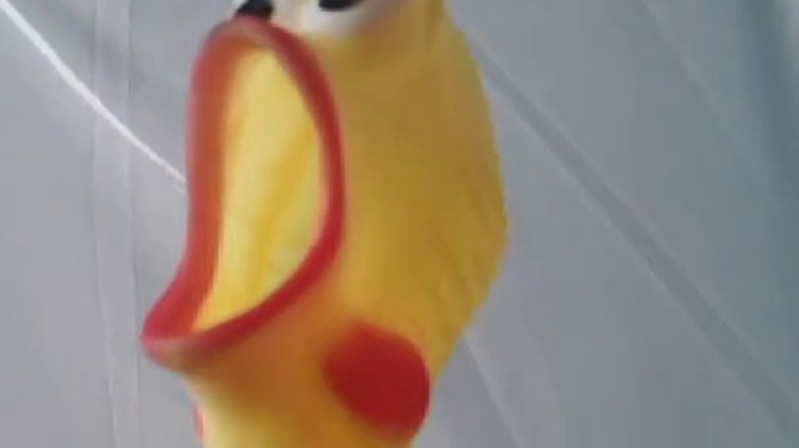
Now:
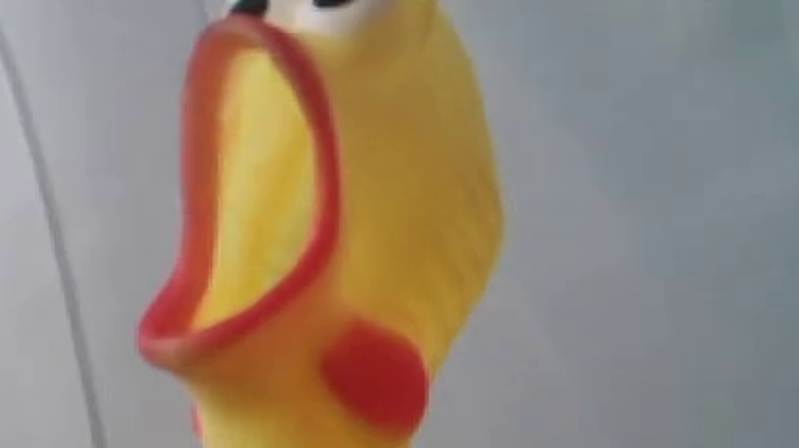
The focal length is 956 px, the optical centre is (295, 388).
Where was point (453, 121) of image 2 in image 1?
moved
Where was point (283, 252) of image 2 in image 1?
moved
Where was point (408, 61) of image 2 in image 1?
moved
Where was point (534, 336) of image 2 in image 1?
out of view
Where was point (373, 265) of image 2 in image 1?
moved
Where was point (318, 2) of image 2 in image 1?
moved
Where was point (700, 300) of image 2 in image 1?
out of view
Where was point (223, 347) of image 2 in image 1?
moved
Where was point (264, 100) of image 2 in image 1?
moved
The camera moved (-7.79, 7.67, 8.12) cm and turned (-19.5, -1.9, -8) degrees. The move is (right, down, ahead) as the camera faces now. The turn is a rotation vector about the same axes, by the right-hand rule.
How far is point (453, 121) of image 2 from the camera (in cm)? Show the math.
Same point in image 1: it moved, so can't triangulate
Depth ≈ 10.7 cm
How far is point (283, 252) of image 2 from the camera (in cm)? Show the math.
Same point in image 1: it moved, so can't triangulate
Depth ≈ 10.0 cm
